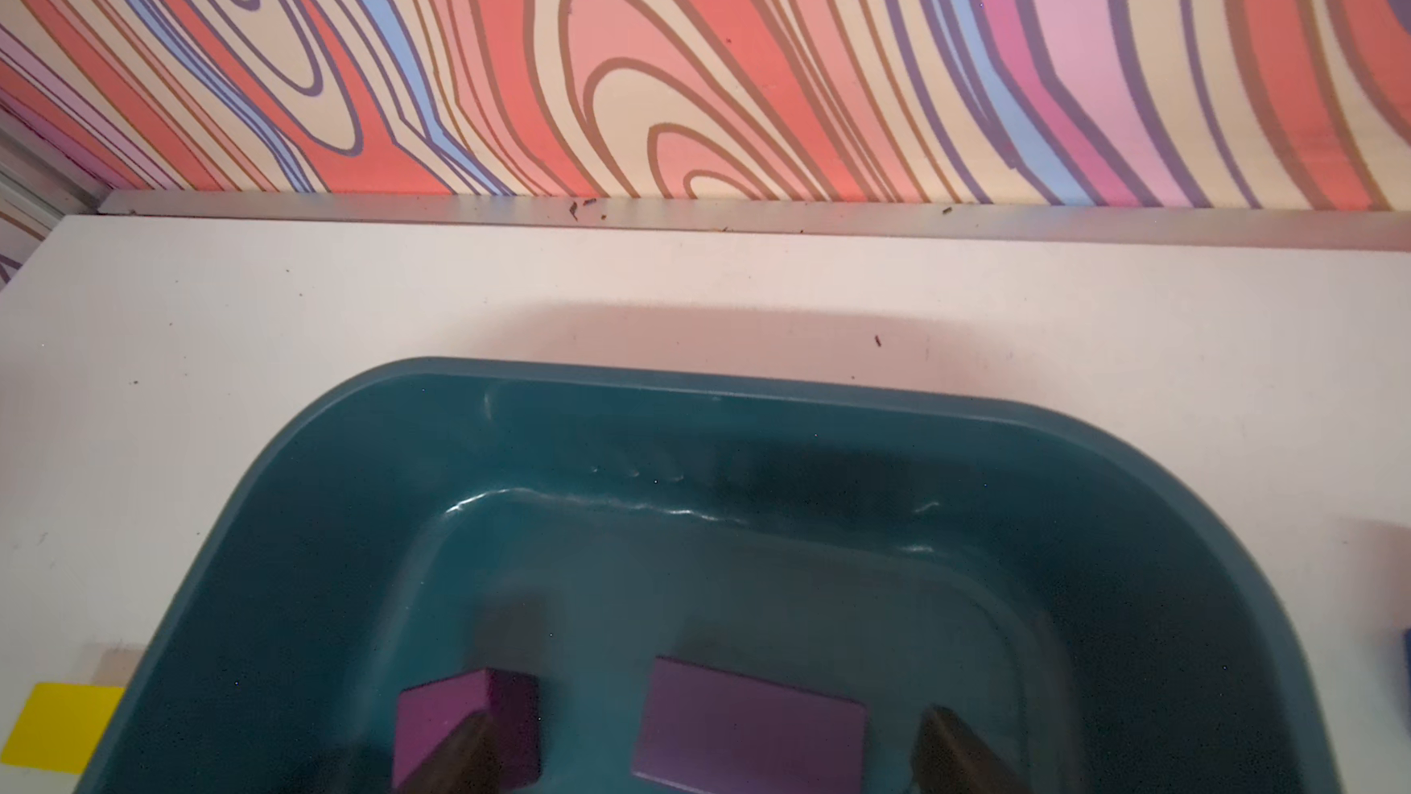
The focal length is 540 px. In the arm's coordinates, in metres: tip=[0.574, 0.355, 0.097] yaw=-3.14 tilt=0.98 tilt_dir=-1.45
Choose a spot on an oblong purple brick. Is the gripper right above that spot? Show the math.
Oblong purple brick: pixel (748, 745)
Spot straight below the gripper: (745, 747)
Error right in the image ≈ 0.001 m
Error up in the image ≈ 0.000 m
Image right, in the arm's axes = (cos(yaw), sin(yaw)) = (cos(-3.14), sin(-3.14)) = (-1.000, -0.002)
Image up, in the arm's axes = (-sin(yaw), cos(yaw)) = (0.002, -1.000)
Move = error right · image right + error up · image up = 0.001 · (-1.000, -0.002) + 0.000 · (0.002, -1.000) = (-0.001, 0.000) m
New position = tip + move = (0.574, 0.355) + (-0.001, 0.000) = (0.573, 0.355) m
Distance to move = √((-0.001)² + 0.000²) = 0.001 m
Lined up (within 0.02 m)? 0.001 < 0.02, so yes
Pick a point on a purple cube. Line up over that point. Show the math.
Purple cube: pixel (434, 719)
Spot straight below the gripper: (745, 747)
Error right in the image ≈ -0.087 m
Error up in the image ≈ 0.005 m
Image right, in the arm's axes = (cos(yaw), sin(yaw)) = (cos(-3.14), sin(-3.14)) = (-1.000, -0.002)
Image up, in the arm's axes = (-sin(yaw), cos(yaw)) = (0.002, -1.000)
Move = error right · image right + error up · image up = -0.087 · (-1.000, -0.002) + 0.005 · (0.002, -1.000) = (0.087, -0.005) m
New position = tip + move = (0.574, 0.355) + (0.087, -0.005) = (0.661, 0.350) m
Distance to move = √(0.087² + (-0.005)²) = 0.087 m
Lined up to begin with (within 0.02 m)? 0.087 ≥ 0.02, so no
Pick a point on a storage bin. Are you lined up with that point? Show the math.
Storage bin: pixel (793, 419)
Spot straight below the gripper: (745, 747)
Error right in the image ≈ 0.018 m
Error up in the image ≈ 0.068 m
Image right, in the arm's axes = (cos(yaw), sin(yaw)) = (cos(-3.14), sin(-3.14)) = (-1.000, -0.002)
Image up, in the arm's axes = (-sin(yaw), cos(yaw)) = (0.002, -1.000)
Move = error right · image right + error up · image up = 0.018 · (-1.000, -0.002) + 0.068 · (0.002, -1.000) = (-0.018, -0.068) m
New position = tip + move = (0.574, 0.355) + (-0.018, -0.068) = (0.556, 0.287) m
Distance to move = √((-0.018)² + (-0.068)²) = 0.070 m
Lined up (within 0.02 m)? 0.070 ≥ 0.02, so no
